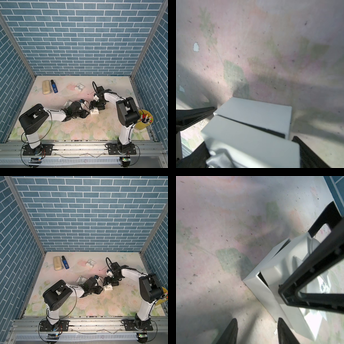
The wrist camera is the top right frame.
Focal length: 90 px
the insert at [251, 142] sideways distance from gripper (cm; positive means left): -0.1
